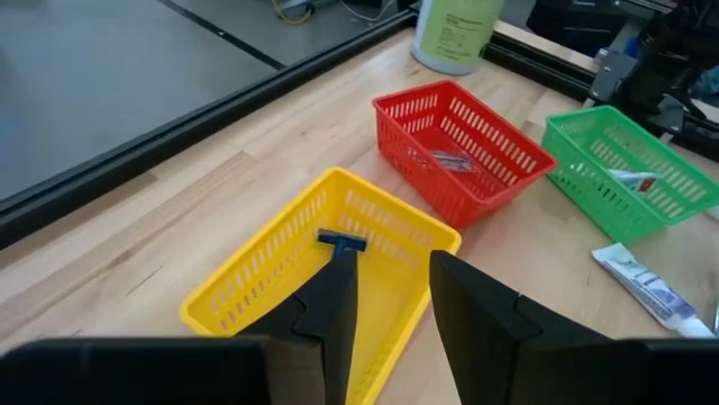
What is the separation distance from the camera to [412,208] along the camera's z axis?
26.7cm

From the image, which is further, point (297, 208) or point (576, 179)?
point (576, 179)

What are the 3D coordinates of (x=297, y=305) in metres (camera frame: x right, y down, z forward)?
(-0.013, 0.019, 0.071)

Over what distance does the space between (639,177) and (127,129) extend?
1786 millimetres

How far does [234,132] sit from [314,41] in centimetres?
219.3

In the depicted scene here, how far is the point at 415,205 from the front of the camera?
0.350m

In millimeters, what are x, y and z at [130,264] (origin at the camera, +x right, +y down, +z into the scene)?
(-171, 44, 267)

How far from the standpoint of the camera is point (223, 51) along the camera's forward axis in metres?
2.087

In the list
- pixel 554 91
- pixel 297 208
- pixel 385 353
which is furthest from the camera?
pixel 554 91

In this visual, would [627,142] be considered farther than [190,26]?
No

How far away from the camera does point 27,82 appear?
5.418ft

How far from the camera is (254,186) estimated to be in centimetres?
33.5

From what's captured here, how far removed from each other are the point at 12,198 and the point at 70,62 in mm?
2072

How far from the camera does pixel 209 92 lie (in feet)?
5.953

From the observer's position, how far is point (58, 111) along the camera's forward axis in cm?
156.2

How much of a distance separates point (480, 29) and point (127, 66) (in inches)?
78.18

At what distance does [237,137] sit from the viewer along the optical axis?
37.4cm

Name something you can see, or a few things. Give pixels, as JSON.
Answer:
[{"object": "dark razor", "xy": [340, 243]}]
